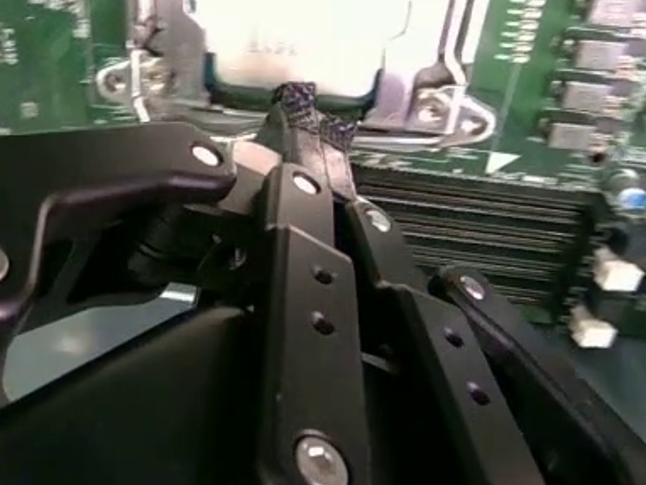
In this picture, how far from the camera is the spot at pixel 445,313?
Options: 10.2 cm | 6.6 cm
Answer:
10.2 cm
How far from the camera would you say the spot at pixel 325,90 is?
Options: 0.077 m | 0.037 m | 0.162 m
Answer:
0.162 m
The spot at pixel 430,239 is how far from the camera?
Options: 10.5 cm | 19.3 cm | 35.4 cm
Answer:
19.3 cm
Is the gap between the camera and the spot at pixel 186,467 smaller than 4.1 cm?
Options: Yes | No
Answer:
No
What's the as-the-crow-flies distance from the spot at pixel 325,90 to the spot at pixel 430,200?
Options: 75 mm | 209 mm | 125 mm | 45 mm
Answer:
45 mm
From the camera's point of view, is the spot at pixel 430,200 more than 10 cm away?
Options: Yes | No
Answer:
Yes
